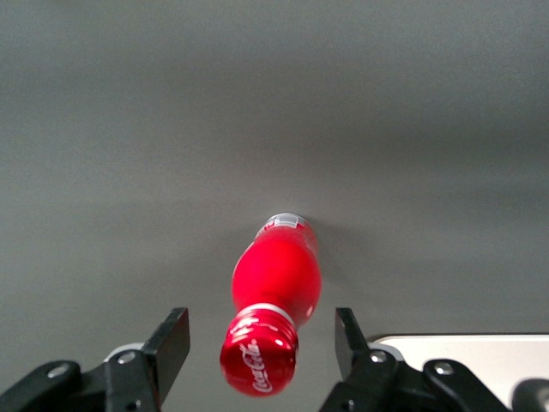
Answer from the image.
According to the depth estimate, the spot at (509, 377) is 30 cm from the camera.
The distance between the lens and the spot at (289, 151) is 28 cm.
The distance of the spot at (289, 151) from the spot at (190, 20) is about 14 cm.
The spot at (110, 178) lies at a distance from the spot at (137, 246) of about 6 cm.
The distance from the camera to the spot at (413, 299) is 29 cm.
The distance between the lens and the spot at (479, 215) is 28 cm.
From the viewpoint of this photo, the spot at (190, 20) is 27 cm away.
